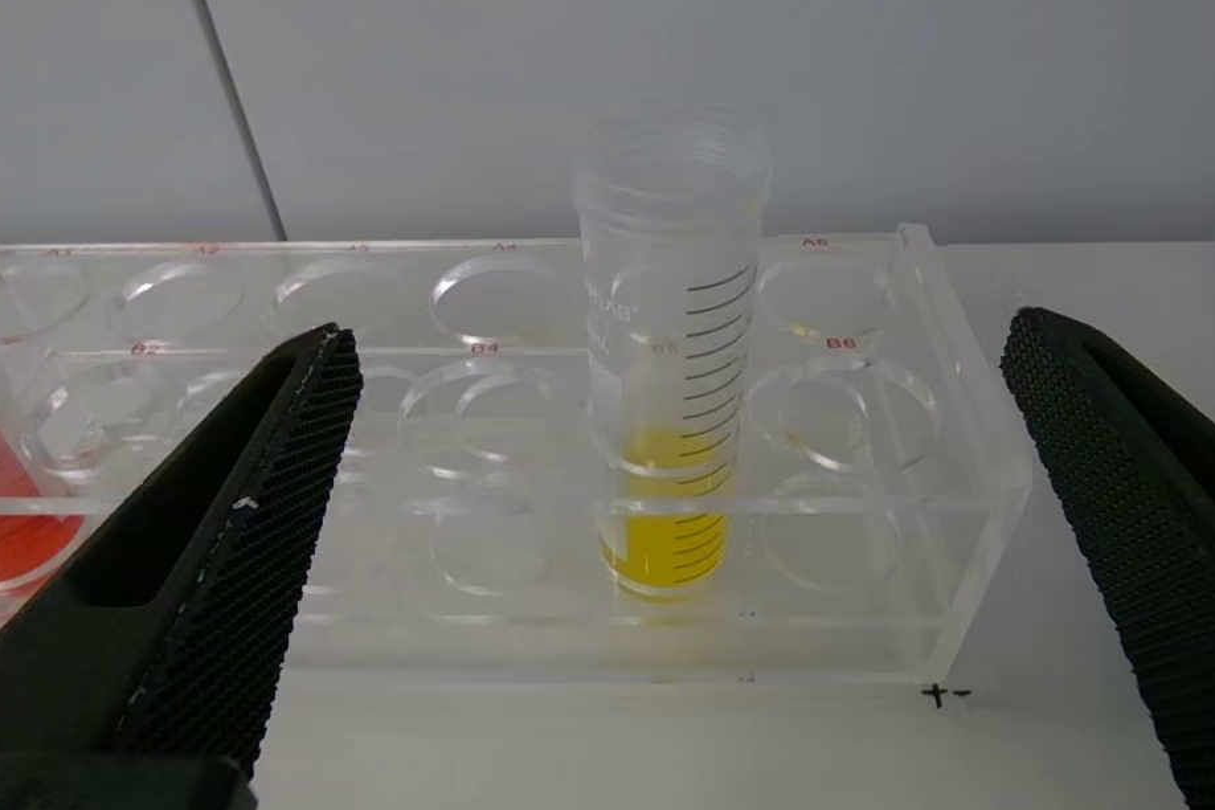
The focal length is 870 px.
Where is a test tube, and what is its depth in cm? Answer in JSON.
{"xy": [676, 240], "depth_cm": 12.4}
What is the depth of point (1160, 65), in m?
0.294
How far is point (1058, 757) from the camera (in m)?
0.184
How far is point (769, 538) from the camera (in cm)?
21.8
